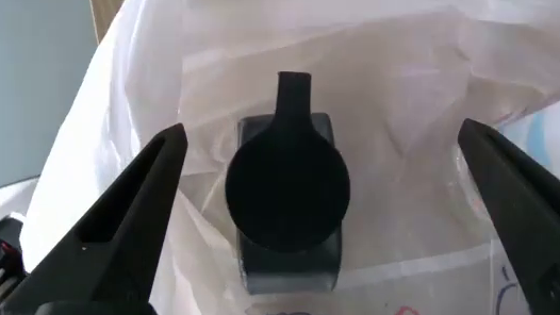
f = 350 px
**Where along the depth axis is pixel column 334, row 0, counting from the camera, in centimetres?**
20 centimetres

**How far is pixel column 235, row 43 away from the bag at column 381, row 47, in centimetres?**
9 centimetres

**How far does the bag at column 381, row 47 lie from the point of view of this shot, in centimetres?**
21 centimetres

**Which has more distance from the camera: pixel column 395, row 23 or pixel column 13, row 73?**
pixel column 13, row 73

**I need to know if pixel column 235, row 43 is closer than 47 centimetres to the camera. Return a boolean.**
true

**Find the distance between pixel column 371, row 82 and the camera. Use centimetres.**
22 centimetres

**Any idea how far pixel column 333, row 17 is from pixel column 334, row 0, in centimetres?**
1 centimetre

